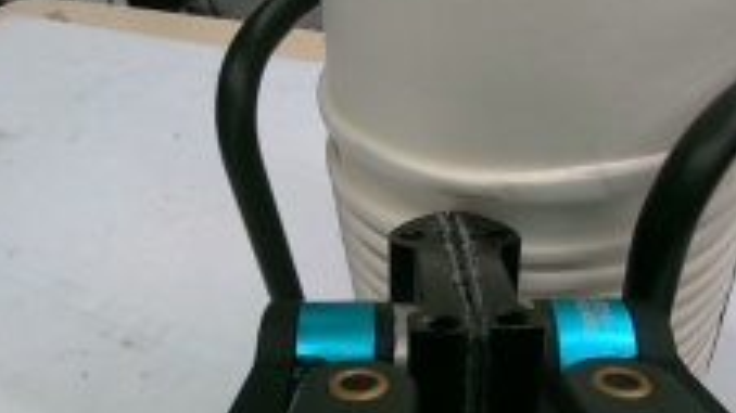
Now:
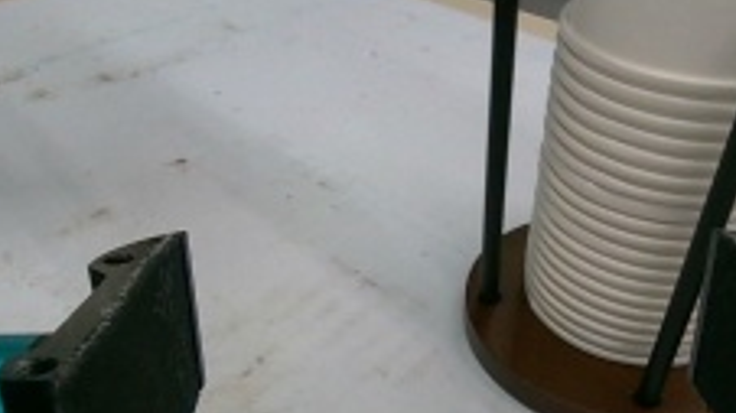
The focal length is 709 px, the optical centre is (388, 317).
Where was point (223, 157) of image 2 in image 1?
out of view
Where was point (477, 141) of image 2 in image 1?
[311, 232]
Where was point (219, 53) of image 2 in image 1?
out of view
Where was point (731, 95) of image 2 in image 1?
[602, 260]
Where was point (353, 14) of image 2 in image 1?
[147, 86]
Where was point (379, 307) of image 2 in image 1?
out of view
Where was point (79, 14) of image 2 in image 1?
out of view
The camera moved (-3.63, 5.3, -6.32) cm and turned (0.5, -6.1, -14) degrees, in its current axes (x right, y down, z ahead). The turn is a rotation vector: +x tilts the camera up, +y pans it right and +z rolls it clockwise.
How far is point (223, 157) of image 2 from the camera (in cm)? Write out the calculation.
Same point in image 1: out of view, so can't triangulate
Estimated depth ≈ 34.7 cm
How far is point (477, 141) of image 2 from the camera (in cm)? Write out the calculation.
Same point in image 1: (311, 232)
Lens distortion: small
With the camera's turn undone = (311, 232) rotated by (-0.5, 6.1, 14) degrees = (408, 232)
Shift in y = 232 - 141 = 91 px
Pixels from centre = 232 - 317 = -85 px
Depth = (focal length * move down - pixels from centre * move ahead) / shift = (709 * 5.3 - (-85) * (-6.32)) / 91 = (3757.7 - 537.2) / 91 = 3220.5 / 91 = 35.4 cm
